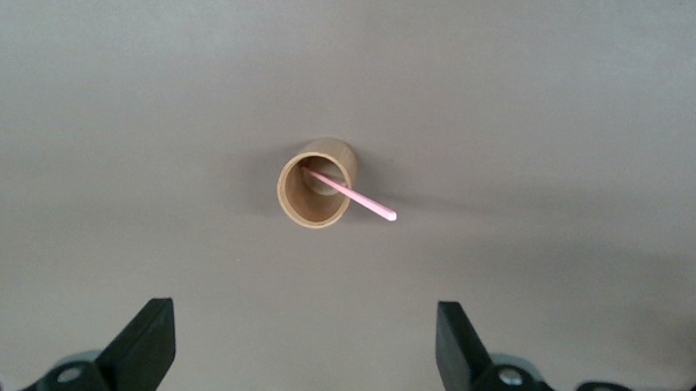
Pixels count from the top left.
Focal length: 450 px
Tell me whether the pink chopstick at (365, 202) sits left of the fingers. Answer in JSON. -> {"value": false}
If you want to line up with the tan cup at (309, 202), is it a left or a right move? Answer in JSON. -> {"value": "left"}
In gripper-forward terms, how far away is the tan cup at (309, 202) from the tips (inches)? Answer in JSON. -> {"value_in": 14.5}
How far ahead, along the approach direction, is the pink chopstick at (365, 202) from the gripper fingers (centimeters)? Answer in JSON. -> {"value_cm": 27.0}
